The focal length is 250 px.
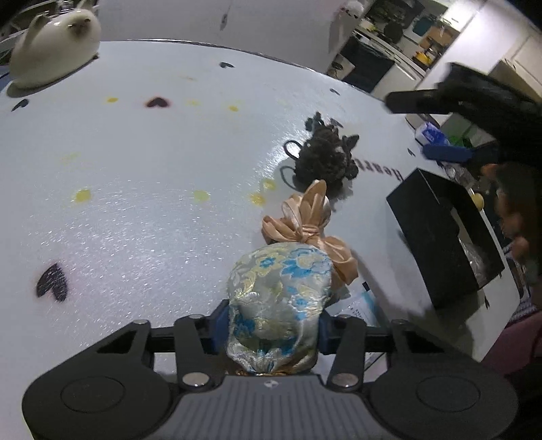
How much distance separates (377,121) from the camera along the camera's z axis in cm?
50.4

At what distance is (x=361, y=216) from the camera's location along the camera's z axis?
290 millimetres

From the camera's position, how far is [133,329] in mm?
82

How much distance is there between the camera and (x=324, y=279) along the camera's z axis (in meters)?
0.14

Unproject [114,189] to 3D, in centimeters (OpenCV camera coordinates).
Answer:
(-13.3, -4.9, 18.2)

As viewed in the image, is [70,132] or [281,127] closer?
[70,132]

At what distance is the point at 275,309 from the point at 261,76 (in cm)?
43.8

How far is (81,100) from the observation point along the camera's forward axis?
0.692 ft

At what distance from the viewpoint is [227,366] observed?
0.501 feet

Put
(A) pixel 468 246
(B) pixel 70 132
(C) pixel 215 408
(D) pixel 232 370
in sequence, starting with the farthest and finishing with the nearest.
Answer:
(A) pixel 468 246 > (B) pixel 70 132 > (D) pixel 232 370 > (C) pixel 215 408

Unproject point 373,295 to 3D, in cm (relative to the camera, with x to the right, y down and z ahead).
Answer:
(10.3, 4.9, 23.5)

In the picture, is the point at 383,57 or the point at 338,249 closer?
the point at 338,249

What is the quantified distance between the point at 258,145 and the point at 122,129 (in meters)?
0.16

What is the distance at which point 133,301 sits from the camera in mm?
152

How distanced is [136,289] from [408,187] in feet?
1.09

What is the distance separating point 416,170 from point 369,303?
0.19m

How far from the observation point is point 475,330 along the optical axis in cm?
29.5

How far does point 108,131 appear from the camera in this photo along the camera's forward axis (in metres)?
0.21

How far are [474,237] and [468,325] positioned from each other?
0.561ft

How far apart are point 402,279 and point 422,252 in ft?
0.18

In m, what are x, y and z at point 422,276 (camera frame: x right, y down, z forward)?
(0.200, 0.038, 0.287)

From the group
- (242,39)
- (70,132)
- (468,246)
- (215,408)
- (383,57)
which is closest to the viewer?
(215,408)

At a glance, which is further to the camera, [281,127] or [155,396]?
[281,127]
